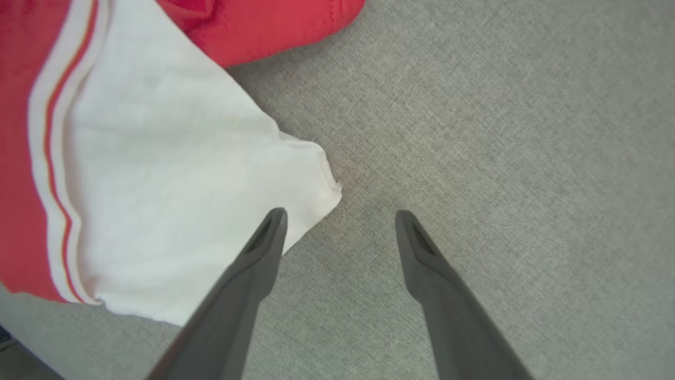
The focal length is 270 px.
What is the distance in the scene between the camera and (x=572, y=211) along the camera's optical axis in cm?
14.9

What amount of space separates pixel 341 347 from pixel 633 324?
17.9cm

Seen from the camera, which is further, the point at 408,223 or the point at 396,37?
the point at 396,37

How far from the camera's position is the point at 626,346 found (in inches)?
6.37

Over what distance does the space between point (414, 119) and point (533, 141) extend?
6.5cm

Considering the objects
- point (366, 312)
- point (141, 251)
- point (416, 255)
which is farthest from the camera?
point (366, 312)

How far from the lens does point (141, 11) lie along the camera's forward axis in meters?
0.087

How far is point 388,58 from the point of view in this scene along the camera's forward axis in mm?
133

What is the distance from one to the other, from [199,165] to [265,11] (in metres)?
0.068

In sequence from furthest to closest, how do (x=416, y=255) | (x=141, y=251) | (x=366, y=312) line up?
1. (x=366, y=312)
2. (x=141, y=251)
3. (x=416, y=255)

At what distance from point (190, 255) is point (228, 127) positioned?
0.066 metres

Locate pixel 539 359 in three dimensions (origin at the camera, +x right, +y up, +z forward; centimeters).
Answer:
(11.9, -10.0, 15.7)

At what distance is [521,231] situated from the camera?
5.80 inches

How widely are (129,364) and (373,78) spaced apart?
0.218m

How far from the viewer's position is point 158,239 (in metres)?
0.126

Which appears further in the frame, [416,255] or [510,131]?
[510,131]

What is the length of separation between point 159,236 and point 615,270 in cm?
24.9

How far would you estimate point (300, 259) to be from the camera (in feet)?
0.468

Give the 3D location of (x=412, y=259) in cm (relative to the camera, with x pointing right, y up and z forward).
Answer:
(2.4, -2.2, 8.6)

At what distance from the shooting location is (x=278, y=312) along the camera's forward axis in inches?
5.78

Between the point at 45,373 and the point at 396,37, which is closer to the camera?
the point at 396,37

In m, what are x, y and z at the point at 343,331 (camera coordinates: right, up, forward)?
(0.003, -0.079, 0.149)

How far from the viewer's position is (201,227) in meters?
0.128
